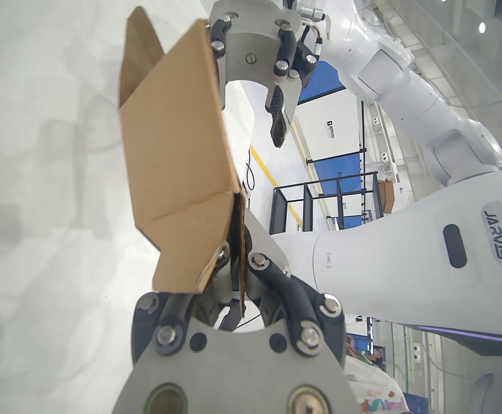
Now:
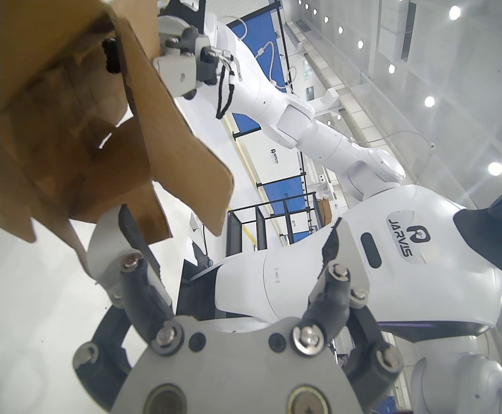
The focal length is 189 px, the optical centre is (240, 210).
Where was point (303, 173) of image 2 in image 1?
[363, 150]
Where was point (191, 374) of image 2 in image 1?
on the gripper
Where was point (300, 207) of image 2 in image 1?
[354, 189]
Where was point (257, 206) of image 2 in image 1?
[306, 184]
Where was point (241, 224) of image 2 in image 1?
[287, 202]
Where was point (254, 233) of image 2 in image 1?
[300, 213]
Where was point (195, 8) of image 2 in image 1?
out of view
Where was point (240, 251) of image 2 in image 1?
[283, 230]
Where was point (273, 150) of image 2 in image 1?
[329, 122]
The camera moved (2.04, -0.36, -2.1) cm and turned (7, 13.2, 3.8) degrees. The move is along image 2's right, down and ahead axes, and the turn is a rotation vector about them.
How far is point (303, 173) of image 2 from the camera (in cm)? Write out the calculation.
Match in image 1: (363, 150)
Lens distortion: small
With the camera's turn undone = (363, 150) rotated by (-7, -13.2, -3.8) degrees = (303, 174)
Disparity in y = 174 - 173 = 1 px, too small to triangulate
Depth by eye ≈ 377.7 cm
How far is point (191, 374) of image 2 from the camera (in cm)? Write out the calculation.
Match in image 1: it moves with the camera, so can't triangulate
Depth by eye ≈ 4.9 cm
